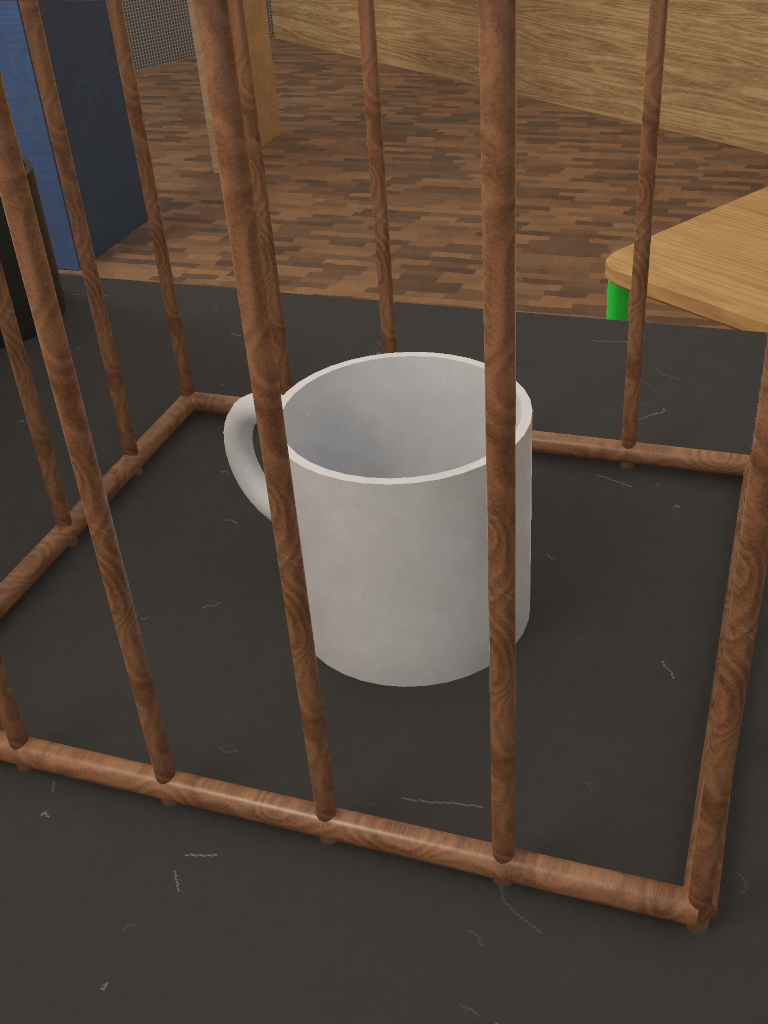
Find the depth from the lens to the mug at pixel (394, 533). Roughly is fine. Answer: 31 centimeters
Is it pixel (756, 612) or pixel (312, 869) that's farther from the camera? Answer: Pixel (312, 869)
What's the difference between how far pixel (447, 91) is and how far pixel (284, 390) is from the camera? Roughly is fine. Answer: 342 centimeters
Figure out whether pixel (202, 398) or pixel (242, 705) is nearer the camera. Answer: Pixel (242, 705)
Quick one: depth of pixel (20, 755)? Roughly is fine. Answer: 32 centimeters
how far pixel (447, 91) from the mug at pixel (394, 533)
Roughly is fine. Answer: 387 centimeters
